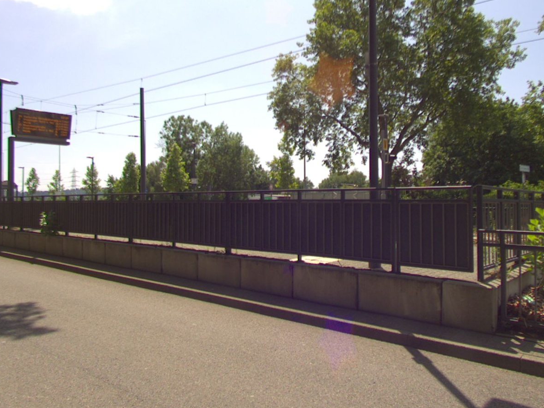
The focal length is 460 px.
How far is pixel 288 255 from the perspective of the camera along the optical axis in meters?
6.48

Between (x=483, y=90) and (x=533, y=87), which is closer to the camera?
(x=533, y=87)

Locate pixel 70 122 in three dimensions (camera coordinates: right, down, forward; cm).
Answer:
(-658, -260, 1511)

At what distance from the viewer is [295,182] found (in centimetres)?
4305

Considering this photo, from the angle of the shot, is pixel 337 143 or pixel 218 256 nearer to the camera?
pixel 218 256

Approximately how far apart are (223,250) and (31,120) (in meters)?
9.94

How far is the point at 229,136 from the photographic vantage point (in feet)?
256

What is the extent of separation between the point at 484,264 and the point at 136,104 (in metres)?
29.6

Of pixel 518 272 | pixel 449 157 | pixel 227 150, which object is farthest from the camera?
pixel 227 150

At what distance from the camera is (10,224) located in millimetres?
13292

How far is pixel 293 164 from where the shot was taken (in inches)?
1750

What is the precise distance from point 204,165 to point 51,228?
69456 millimetres

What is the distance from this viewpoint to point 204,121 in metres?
79.2

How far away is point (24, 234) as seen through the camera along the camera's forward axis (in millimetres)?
12305

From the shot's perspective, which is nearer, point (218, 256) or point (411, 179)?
point (218, 256)

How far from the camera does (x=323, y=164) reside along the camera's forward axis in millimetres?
35941

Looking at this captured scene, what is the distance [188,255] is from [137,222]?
2.00 metres

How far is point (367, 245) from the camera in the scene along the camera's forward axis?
5.42 meters

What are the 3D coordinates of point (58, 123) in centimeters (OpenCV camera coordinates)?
(-684, -251, 1477)

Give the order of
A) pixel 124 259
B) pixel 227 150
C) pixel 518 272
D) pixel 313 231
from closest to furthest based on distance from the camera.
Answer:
pixel 518 272 < pixel 313 231 < pixel 124 259 < pixel 227 150

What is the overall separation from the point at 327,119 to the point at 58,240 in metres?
25.3

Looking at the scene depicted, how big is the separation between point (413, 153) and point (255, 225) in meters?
31.6

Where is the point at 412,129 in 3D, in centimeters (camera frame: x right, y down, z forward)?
(1038, -535, 3350)
